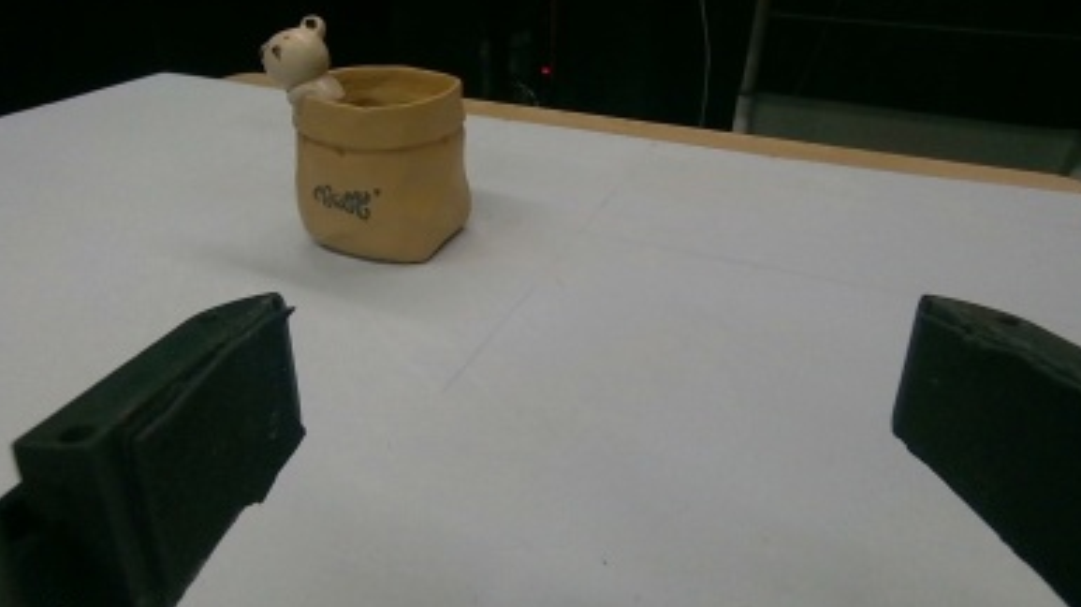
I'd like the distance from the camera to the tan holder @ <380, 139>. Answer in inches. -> Somewhere near 10.2in.
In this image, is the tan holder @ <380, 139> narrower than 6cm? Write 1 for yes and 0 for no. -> 0
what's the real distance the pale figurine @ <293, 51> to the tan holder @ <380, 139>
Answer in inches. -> Looks like 2.0in.
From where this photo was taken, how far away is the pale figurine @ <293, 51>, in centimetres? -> It's roughly 25.6cm from the lens.
